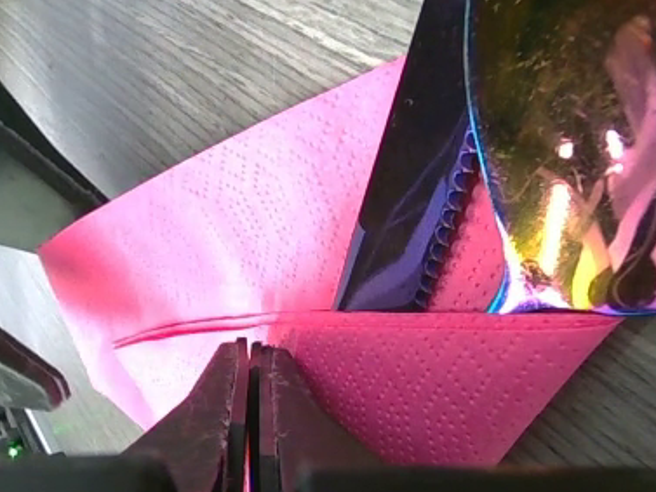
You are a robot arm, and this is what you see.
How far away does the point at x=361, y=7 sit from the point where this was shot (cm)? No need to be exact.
Approx. 11 cm
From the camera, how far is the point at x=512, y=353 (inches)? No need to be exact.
Approx. 4 in
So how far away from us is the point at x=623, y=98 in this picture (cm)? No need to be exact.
Approx. 7 cm
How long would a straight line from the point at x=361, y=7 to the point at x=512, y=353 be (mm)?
Approx. 58 mm
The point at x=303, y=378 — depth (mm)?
Approx. 124 mm
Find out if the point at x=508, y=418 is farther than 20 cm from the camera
No
